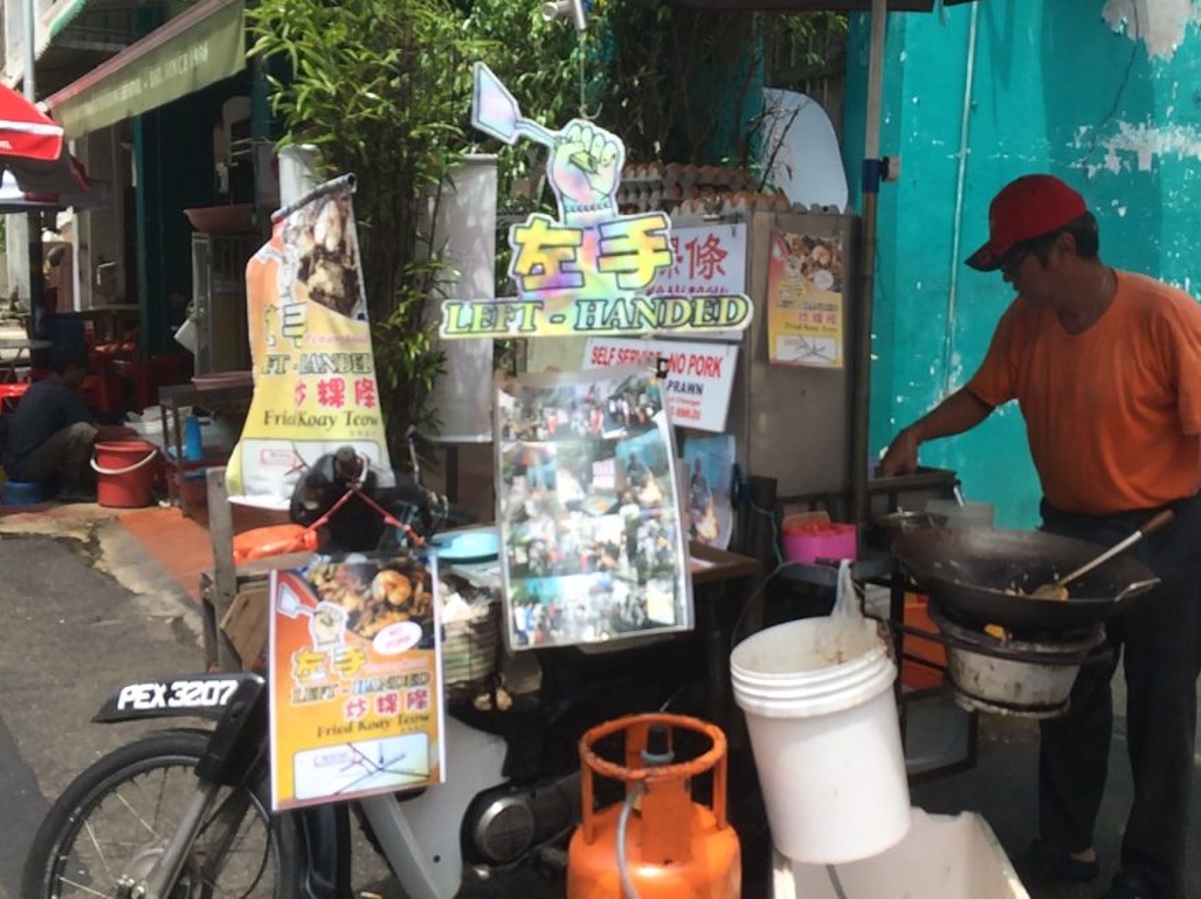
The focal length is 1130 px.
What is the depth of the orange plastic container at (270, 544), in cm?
321.5
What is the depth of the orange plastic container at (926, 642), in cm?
340.4
